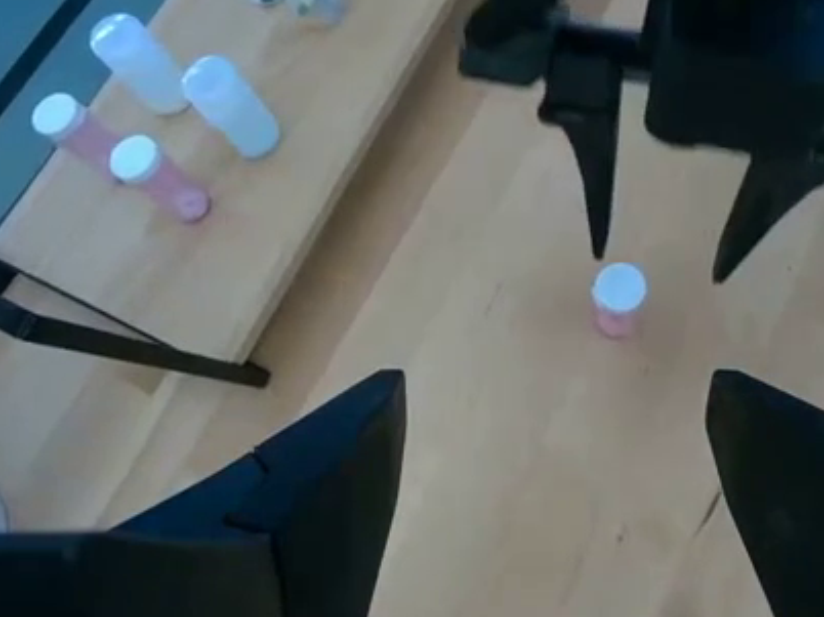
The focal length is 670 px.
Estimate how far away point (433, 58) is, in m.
0.486
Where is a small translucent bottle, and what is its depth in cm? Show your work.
Pixel: (126, 48)
Edge pixels: (125, 81), (161, 45)
Size in pixels = √((161 - 125)² + (81 - 45)²) = 51 px
Real size ≈ 3.1 cm
Distance from the camera = focal length · real size / size in pixels = 670 · 3.1 / 51 = 40.7 cm
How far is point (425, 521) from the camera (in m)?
0.380
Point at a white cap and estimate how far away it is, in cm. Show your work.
Pixel: (618, 285)
Edge pixels: (593, 288), (646, 288)
Size in pixels = 646 - 593 = 53 px
Real size ≈ 2.8 cm
Distance from the camera = focal length · real size / size in pixels = 670 · 2.8 / 53 = 35.4 cm
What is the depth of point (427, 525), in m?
0.379
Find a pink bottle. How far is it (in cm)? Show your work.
Pixel: (144, 167)
Edge pixels: (118, 143), (195, 220)
Size in pixels = √((195 - 118)² + (220 - 143)²) = 109 px
Real size ≈ 6.2 cm
Distance from the camera = focal length · real size / size in pixels = 670 · 6.2 / 109 = 38.1 cm
